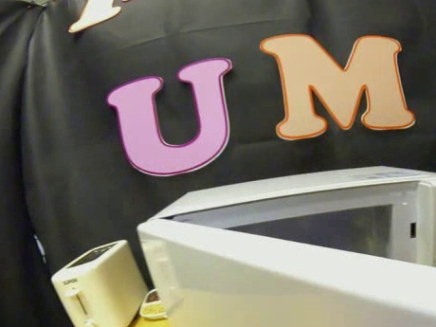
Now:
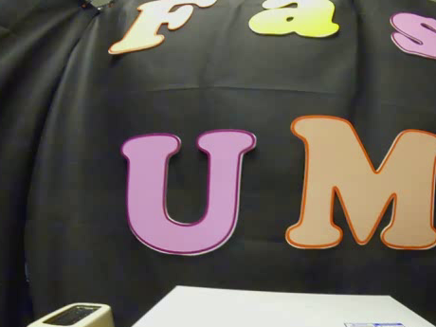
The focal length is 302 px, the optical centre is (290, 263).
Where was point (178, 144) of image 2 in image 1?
[160, 82]
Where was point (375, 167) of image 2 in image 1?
[342, 66]
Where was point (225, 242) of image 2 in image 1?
[222, 150]
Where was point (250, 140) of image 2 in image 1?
[226, 64]
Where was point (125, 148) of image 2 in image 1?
[110, 98]
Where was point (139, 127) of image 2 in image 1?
[119, 79]
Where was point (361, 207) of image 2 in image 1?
[338, 99]
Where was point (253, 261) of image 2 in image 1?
[251, 161]
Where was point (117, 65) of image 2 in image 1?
[81, 40]
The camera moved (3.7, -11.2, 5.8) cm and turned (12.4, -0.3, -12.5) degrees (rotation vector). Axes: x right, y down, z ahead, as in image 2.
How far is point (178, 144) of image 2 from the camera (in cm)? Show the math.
Same point in image 1: (160, 82)
Lens distortion: too large to triangulate
Depth: about 55.5 cm
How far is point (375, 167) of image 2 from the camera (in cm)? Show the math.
Same point in image 1: (342, 66)
Lens distortion: too large to triangulate
Depth: about 57.6 cm
